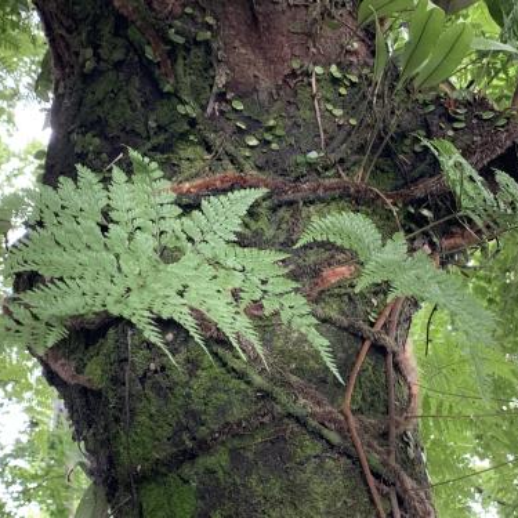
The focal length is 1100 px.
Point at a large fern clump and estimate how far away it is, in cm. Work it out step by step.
Pixel: (149, 264)
Opposite edges: (14, 247), (307, 303)
Apparent size = √((307 - 14)² + (303 - 247)²) = 298 px
Actual size ≈ 30.0 cm
Depth = focal length · actual size / apparent size = 1100 · 30.0 / 298 = 110.7 cm
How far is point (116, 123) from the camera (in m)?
1.39
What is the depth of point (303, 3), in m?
1.47
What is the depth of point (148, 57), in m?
1.41
